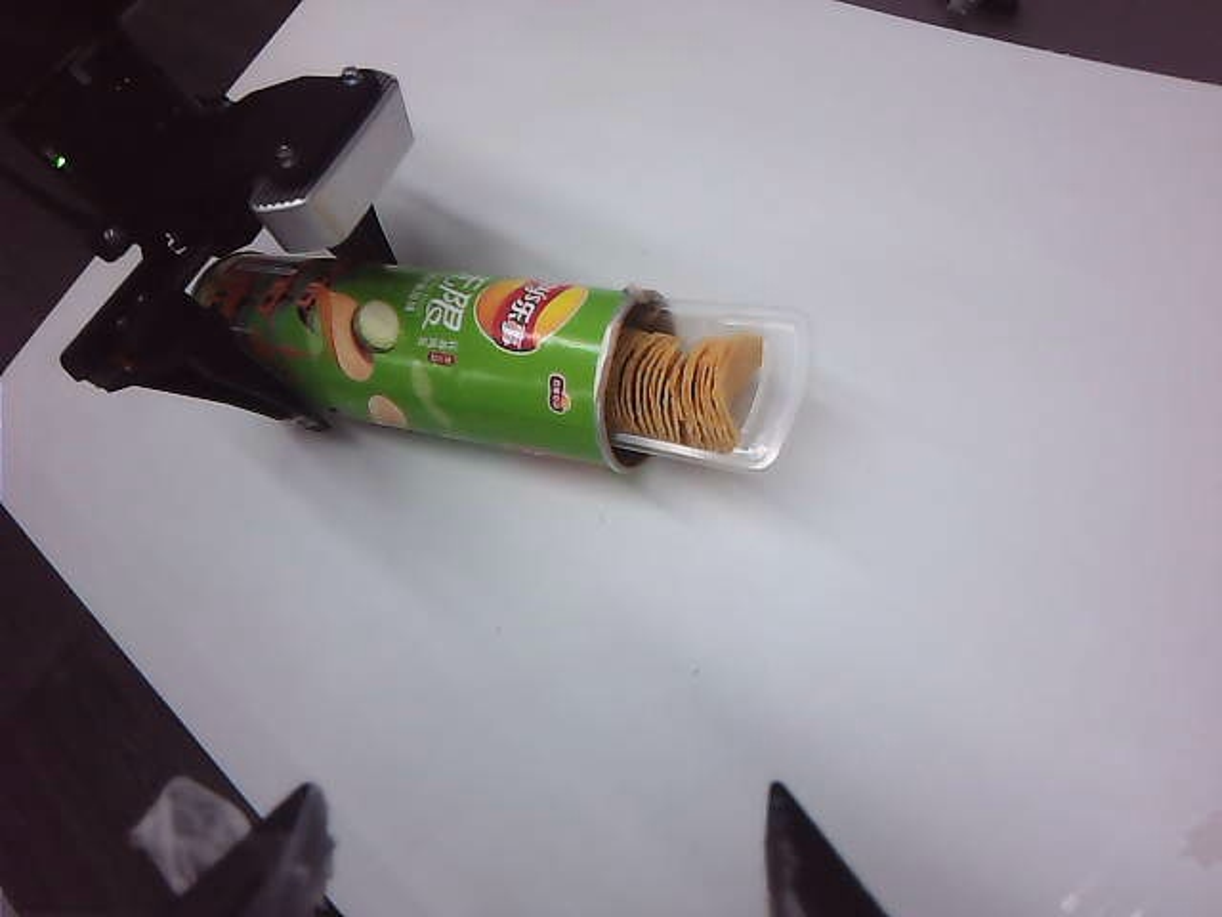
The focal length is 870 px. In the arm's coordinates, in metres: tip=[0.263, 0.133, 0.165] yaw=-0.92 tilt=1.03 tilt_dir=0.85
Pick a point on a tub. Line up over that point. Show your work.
Tub: pixel (468, 354)
Spot straight below the gripper: (808, 851)
Gap right in the picture ≈ -0.095 m
Gap up in the picture ≈ 0.155 m
Picture right, in the arm's axes = (cos(yaw), sin(yaw)) = (cos(-0.92), sin(-0.92)) = (0.606, -0.796)
Picture up, in the arm's axes = (-sin(yaw), cos(yaw)) = (0.796, 0.606)
Move = gap right × picture right + gap up × picture up = -0.095 × (0.606, -0.796) + 0.155 × (0.796, 0.606) = (0.066, 0.170) m
Goal = tip + move = (0.263, 0.133) + (0.066, 0.170) = (0.329, 0.303) m
Distance to move = √(0.066² + 0.170²) = 0.182 m
Lined up before moving (within 0.02 m)? 0.182 ≥ 0.02, so no
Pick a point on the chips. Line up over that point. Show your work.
Chips: pixel (678, 381)
Spot straight below the gripper: (808, 851)
Gap right in the picture ≈ -0.022 m
Gap up in the picture ≈ 0.139 m
Picture right, in the arm's axes = (cos(yaw), sin(yaw)) = (cos(-0.92), sin(-0.92)) = (0.606, -0.796)
Picture up, in the arm's axes = (-sin(yaw), cos(yaw)) = (0.796, 0.606)
Move = gap right × picture right + gap up × picture up = -0.022 × (0.606, -0.796) + 0.139 × (0.796, 0.606) = (0.097, 0.102) m
Goal = tip + move = (0.263, 0.133) + (0.097, 0.102) = (0.360, 0.235) m
Distance to move = √(0.097² + 0.102²) = 0.141 m
Lined up before moving (within 0.02 m)? 0.141 ≥ 0.02, so no
